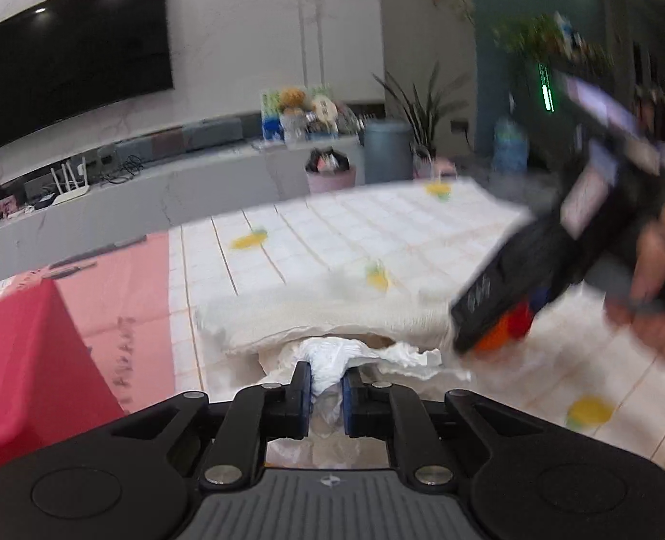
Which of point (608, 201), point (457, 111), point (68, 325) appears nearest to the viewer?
point (608, 201)

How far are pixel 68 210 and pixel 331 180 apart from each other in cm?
121.3

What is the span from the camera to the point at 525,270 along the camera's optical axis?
0.498 ft

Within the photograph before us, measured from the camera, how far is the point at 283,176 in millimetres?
1680

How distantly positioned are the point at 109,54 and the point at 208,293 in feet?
5.34

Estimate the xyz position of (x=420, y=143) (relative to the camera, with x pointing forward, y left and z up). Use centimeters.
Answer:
(198.0, -51.5, 74.9)

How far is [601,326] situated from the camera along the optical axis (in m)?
0.26

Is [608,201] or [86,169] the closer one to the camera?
[608,201]

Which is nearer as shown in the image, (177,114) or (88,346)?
(88,346)

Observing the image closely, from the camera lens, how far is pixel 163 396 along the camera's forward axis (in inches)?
8.88

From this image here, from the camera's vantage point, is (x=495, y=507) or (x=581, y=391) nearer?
(x=495, y=507)

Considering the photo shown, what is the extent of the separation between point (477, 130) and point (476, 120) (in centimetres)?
6.9

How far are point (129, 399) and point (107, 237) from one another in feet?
5.05

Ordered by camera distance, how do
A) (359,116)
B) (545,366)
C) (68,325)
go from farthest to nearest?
(359,116) > (545,366) > (68,325)

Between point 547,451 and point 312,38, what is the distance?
2.06 meters

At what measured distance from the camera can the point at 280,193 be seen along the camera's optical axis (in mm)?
1709

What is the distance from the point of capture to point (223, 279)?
0.37 m

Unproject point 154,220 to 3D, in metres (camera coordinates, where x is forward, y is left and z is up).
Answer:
(1.514, 0.826, 0.234)

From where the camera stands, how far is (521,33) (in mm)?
1909

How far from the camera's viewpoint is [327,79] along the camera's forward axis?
179.4 centimetres

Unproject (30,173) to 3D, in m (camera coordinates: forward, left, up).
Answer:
(1.330, 1.576, 0.528)

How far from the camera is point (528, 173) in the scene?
2.30 m

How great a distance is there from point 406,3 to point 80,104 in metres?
1.91
